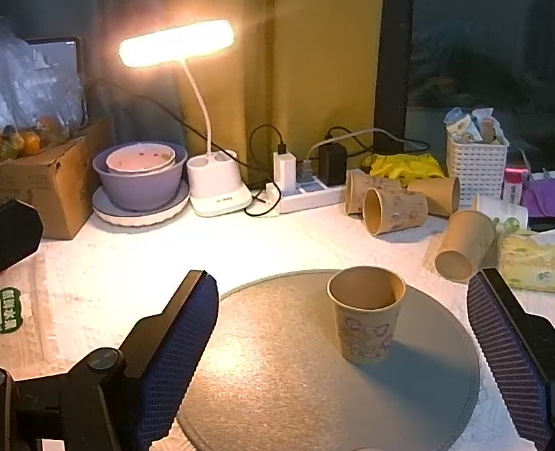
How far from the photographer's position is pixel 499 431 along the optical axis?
311 millimetres

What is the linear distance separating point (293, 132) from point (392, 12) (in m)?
0.280

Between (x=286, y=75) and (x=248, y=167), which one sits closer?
(x=286, y=75)

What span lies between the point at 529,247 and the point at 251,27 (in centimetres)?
52.9

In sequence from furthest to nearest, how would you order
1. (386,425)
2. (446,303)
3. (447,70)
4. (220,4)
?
(447,70)
(220,4)
(446,303)
(386,425)

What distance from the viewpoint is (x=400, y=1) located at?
649 mm

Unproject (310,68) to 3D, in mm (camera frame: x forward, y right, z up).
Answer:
(659, 51, 257)

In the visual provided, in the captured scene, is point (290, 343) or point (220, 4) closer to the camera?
point (290, 343)

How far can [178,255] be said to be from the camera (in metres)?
0.600

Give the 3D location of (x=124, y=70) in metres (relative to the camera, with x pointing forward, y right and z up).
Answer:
(0.693, -0.286, 0.266)

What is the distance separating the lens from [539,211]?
57.6cm

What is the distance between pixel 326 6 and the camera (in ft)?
1.952

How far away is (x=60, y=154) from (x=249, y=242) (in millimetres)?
321

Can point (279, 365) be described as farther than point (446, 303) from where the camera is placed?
No

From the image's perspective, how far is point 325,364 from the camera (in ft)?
1.349

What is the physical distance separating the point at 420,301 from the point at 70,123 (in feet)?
2.015

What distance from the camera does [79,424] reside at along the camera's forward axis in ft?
0.210

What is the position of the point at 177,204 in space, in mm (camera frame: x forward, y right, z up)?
(690, -167, 31)

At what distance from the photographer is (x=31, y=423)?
7.2 cm

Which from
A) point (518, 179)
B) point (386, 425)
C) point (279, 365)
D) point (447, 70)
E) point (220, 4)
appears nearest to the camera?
point (386, 425)

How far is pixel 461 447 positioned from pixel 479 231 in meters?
0.293

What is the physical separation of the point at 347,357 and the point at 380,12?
20.29 inches

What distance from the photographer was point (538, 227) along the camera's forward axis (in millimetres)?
542
